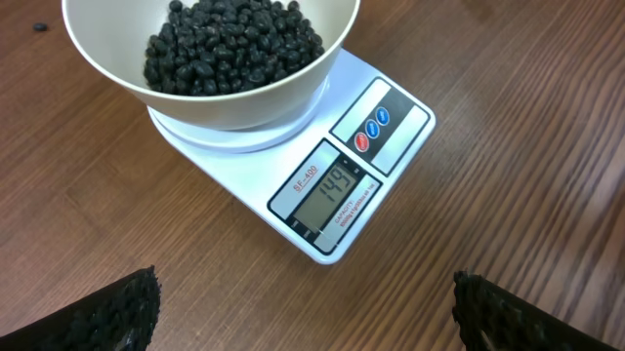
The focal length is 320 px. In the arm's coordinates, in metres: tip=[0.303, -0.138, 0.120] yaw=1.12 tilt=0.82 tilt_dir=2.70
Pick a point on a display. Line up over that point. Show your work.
Display: pixel (326, 196)
Going straight down, the gripper lands at: (312, 293)
Error right in the picture ≈ 0.009 m
Error up in the picture ≈ 0.064 m
Picture right, in the arm's axes = (cos(yaw), sin(yaw)) = (cos(1.12), sin(1.12)) = (0.436, 0.900)
Picture up, in the arm's axes = (-sin(yaw), cos(yaw)) = (-0.900, 0.436)
Move = error right × picture right + error up × picture up = 0.009 × (0.436, 0.900) + 0.064 × (-0.900, 0.436) = (-0.054, 0.036) m
Goal = tip + move = (0.303, -0.138) + (-0.054, 0.036) = (0.249, -0.102) m
Length of the move = √((-0.054)² + 0.036²) = 0.065 m
Lined up before moving (within 0.02 m)? 0.065 ≥ 0.02, so no
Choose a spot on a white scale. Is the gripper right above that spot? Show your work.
White scale: pixel (311, 167)
Going straight down, the gripper lands at: (312, 293)
Error right in the picture ≈ -0.002 m
Error up in the picture ≈ 0.085 m
Picture right, in the arm's axes = (cos(yaw), sin(yaw)) = (cos(1.12), sin(1.12)) = (0.436, 0.900)
Picture up, in the arm's axes = (-sin(yaw), cos(yaw)) = (-0.900, 0.436)
Move = error right × picture right + error up × picture up = -0.002 × (0.436, 0.900) + 0.085 × (-0.900, 0.436) = (-0.077, 0.035) m
Goal = tip + move = (0.303, -0.138) + (-0.077, 0.035) = (0.226, -0.103) m
Length of the move = √((-0.077)² + 0.035²) = 0.085 m
Lined up (within 0.02 m)? 0.085 ≥ 0.02, so no
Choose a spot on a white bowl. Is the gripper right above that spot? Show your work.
White bowl: pixel (111, 25)
Going straight down, the gripper lands at: (312, 293)
Error right in the picture ≈ -0.133 m
Error up in the picture ≈ 0.159 m
Picture right, in the arm's axes = (cos(yaw), sin(yaw)) = (cos(1.12), sin(1.12)) = (0.436, 0.900)
Picture up, in the arm's axes = (-sin(yaw), cos(yaw)) = (-0.900, 0.436)
Move = error right × picture right + error up × picture up = -0.133 × (0.436, 0.900) + 0.159 × (-0.900, 0.436) = (-0.201, -0.050) m
Goal = tip + move = (0.303, -0.138) + (-0.201, -0.050) = (0.102, -0.188) m
Length of the move = √((-0.201)² + (-0.050)²) = 0.207 m
Lined up (within 0.02 m)? 0.207 ≥ 0.02, so no
